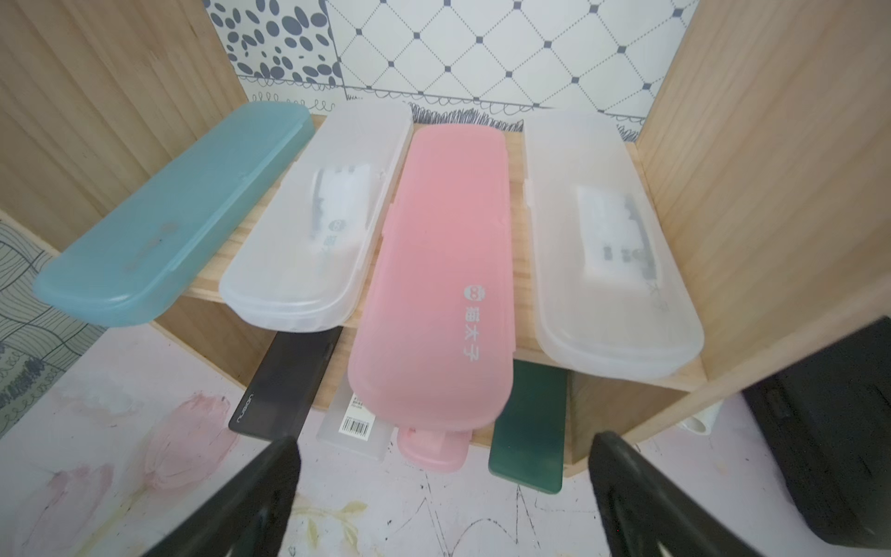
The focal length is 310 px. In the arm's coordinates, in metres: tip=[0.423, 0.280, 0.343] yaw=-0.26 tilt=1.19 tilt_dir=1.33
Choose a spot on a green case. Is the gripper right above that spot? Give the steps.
Green case: pixel (530, 424)
Where the gripper would land: (448, 536)
Offset right in the image ≈ 0.084 m
Offset up in the image ≈ 0.079 m
Image right, in the arm's axes = (cos(yaw), sin(yaw)) = (cos(-0.26), sin(-0.26)) = (0.966, -0.257)
Image up, in the arm's axes = (-sin(yaw), cos(yaw)) = (0.257, 0.966)
Move = offset right * image right + offset up * image up = 0.084 * (0.966, -0.257) + 0.079 * (0.257, 0.966) = (0.101, 0.055) m
Goal = tip + move = (0.423, 0.280) + (0.101, 0.055) = (0.524, 0.335) m
Distance to move = sqrt(0.101^2 + 0.055^2) = 0.115 m
Lined up (within 0.02 m)? 0.115 >= 0.02, so no
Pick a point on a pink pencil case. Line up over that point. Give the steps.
Pink pencil case: pixel (431, 358)
Where the gripper would land: (448, 536)
Offset right in the image ≈ -0.006 m
Offset up in the image ≈ 0.042 m
Image right, in the arm's axes = (cos(yaw), sin(yaw)) = (cos(-0.26), sin(-0.26)) = (0.966, -0.257)
Image up, in the arm's axes = (-sin(yaw), cos(yaw)) = (0.257, 0.966)
Move = offset right * image right + offset up * image up = -0.006 * (0.966, -0.257) + 0.042 * (0.257, 0.966) = (0.005, 0.042) m
Goal = tip + move = (0.423, 0.280) + (0.005, 0.042) = (0.428, 0.322) m
Distance to move = sqrt(0.005^2 + 0.042^2) = 0.042 m
Already lined up (within 0.02 m)? 0.042 >= 0.02, so no
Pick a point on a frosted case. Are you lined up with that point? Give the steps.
Frosted case: pixel (292, 281)
Where the gripper would land: (448, 536)
Offset right in the image ≈ -0.082 m
Offset up in the image ≈ 0.082 m
Image right, in the arm's axes = (cos(yaw), sin(yaw)) = (cos(-0.26), sin(-0.26)) = (0.966, -0.257)
Image up, in the arm's axes = (-sin(yaw), cos(yaw)) = (0.257, 0.966)
Move = offset right * image right + offset up * image up = -0.082 * (0.966, -0.257) + 0.082 * (0.257, 0.966) = (-0.058, 0.100) m
Goal = tip + move = (0.423, 0.280) + (-0.058, 0.100) = (0.365, 0.380) m
Distance to move = sqrt((-0.058)^2 + 0.100^2) = 0.116 m
Lined up (within 0.02 m)? 0.116 >= 0.02, so no
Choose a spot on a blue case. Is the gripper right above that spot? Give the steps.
Blue case: pixel (125, 271)
Where the gripper would land: (448, 536)
Offset right in the image ≈ -0.177 m
Offset up in the image ≈ 0.087 m
Image right, in the arm's axes = (cos(yaw), sin(yaw)) = (cos(-0.26), sin(-0.26)) = (0.966, -0.257)
Image up, in the arm's axes = (-sin(yaw), cos(yaw)) = (0.257, 0.966)
Move = offset right * image right + offset up * image up = -0.177 * (0.966, -0.257) + 0.087 * (0.257, 0.966) = (-0.149, 0.130) m
Goal = tip + move = (0.423, 0.280) + (-0.149, 0.130) = (0.274, 0.410) m
Distance to move = sqrt((-0.149)^2 + 0.130^2) = 0.198 m
Lined up (within 0.02 m)? 0.198 >= 0.02, so no
